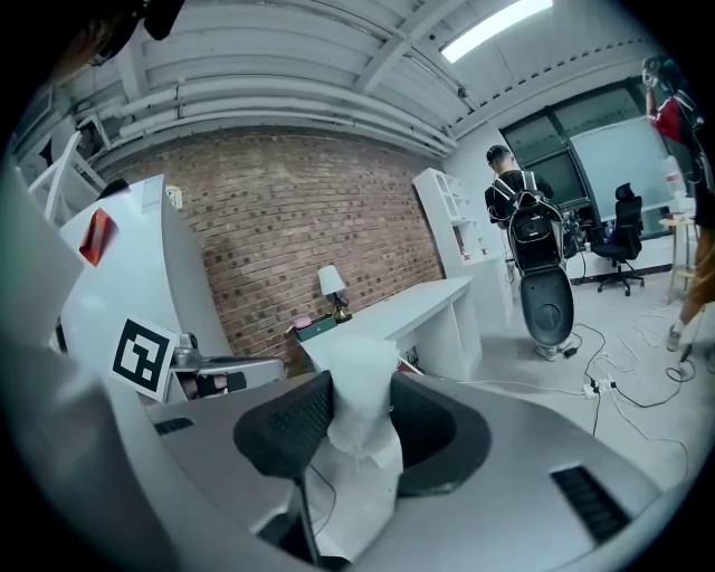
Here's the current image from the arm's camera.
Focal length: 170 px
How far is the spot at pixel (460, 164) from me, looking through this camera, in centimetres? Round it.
The camera is 234 centimetres from the spot at pixel (460, 164).
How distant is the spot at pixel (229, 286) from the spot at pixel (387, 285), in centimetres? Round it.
Somewhere around 126 centimetres.
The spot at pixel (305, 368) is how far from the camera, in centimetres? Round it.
Somewhere near 110 centimetres.
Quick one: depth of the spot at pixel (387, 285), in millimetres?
1564 millimetres.
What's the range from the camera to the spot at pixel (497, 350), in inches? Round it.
Approximately 52 inches.
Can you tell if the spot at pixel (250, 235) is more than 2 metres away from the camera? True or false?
false
